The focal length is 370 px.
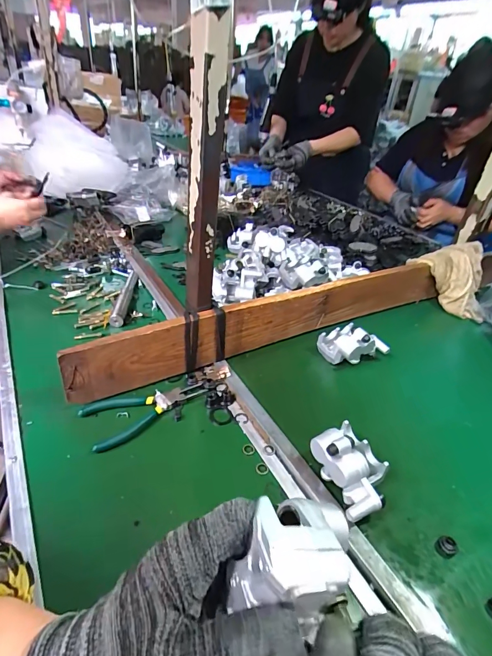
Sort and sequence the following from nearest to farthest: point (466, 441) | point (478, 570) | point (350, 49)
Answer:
point (478, 570) → point (466, 441) → point (350, 49)

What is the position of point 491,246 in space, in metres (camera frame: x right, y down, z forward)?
(0.571, -0.190, 0.859)

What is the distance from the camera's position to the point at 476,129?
1.188 metres

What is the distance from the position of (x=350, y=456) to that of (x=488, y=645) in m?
0.191

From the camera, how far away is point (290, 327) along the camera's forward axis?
64.4 cm

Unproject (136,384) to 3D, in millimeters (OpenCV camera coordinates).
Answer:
(-153, 78, 513)

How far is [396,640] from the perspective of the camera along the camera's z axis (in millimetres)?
163

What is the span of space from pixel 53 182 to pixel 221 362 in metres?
0.842

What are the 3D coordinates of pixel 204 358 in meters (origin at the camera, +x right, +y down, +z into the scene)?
(-0.063, 0.047, 0.565)

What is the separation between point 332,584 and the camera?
0.567 ft

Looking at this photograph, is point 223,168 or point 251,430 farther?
point 223,168

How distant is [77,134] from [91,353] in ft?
3.030

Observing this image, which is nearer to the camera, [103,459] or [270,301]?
[103,459]

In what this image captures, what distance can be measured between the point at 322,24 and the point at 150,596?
1576 millimetres

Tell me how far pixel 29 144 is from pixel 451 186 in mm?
1429

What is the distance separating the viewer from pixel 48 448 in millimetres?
437

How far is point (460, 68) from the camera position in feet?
3.753

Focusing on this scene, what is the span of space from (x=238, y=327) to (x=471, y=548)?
389mm

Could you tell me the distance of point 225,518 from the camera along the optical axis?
18.9 centimetres

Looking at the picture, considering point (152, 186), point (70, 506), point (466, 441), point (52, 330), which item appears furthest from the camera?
point (152, 186)

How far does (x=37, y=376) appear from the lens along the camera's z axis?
0.688 meters

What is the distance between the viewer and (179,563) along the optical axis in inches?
6.85

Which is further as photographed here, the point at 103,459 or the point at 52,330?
the point at 52,330
